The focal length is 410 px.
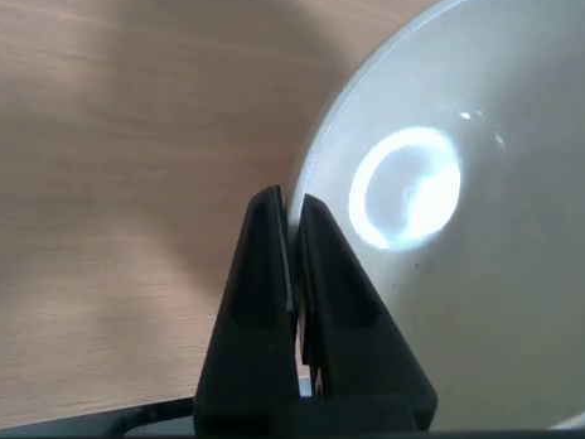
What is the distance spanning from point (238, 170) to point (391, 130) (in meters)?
0.08

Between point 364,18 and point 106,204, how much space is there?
19.9cm

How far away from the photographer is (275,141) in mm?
208

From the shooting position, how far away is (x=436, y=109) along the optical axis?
0.15 meters

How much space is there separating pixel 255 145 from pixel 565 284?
14.4cm

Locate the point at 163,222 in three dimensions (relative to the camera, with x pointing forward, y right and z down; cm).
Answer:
(17.1, -5.5, 0.1)

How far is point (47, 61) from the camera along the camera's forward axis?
160 millimetres

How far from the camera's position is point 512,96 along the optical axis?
0.499 feet

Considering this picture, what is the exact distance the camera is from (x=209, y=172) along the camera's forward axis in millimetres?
187

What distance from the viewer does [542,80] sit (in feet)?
0.48

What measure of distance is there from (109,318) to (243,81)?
0.426ft

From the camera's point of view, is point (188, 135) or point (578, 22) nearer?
point (578, 22)

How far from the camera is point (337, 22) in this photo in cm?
24.9

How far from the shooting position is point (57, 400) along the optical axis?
0.14 metres

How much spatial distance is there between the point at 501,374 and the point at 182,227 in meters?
0.14

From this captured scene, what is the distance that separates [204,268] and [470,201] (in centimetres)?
11.5

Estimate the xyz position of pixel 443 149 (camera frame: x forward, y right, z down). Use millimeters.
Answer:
(163, 58, -27)

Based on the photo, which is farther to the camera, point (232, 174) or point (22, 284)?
point (232, 174)

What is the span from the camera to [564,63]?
5.55 inches

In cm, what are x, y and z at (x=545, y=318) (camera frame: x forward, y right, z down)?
(16.4, 9.8, 3.9)
